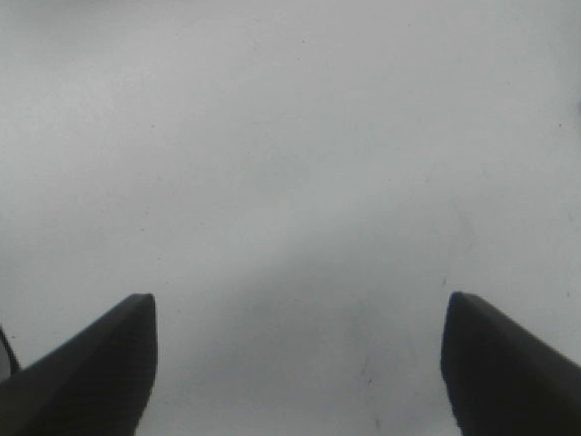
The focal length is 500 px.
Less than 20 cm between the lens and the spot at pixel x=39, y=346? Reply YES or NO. NO.
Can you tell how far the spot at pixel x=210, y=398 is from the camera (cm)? 25.1 cm.
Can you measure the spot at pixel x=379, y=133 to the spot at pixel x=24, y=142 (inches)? Close to 6.7 in.
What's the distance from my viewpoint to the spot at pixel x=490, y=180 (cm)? 27.6 cm or so.
